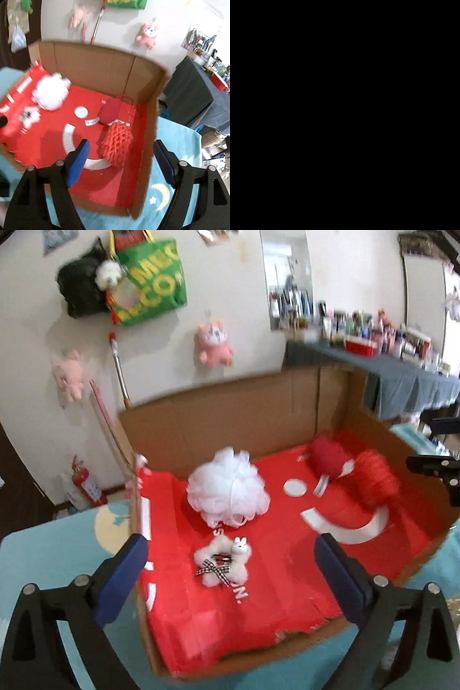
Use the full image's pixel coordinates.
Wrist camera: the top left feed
Prompt: camera to the chenille mitt at pixel x=117, y=144 distance pls
Response: From the viewpoint of this photo, the chenille mitt at pixel x=117, y=144 is 18.2 cm away.

Prompt: camera to the spot at pixel x=190, y=147 distance pls
Response: From the viewpoint of this photo, the spot at pixel x=190, y=147 is 25.3 cm away.

Prompt: camera to the spot at pixel x=122, y=153 distance pls
Response: From the viewpoint of this photo, the spot at pixel x=122, y=153 is 17.7 cm away.

Prompt: camera to the spot at pixel x=97, y=156 distance pls
Response: From the viewpoint of this photo, the spot at pixel x=97, y=156 is 20.5 cm away.

Prompt: camera to the spot at pixel x=65, y=114 distance pls
Response: From the viewpoint of this photo, the spot at pixel x=65, y=114 is 24.5 cm away.

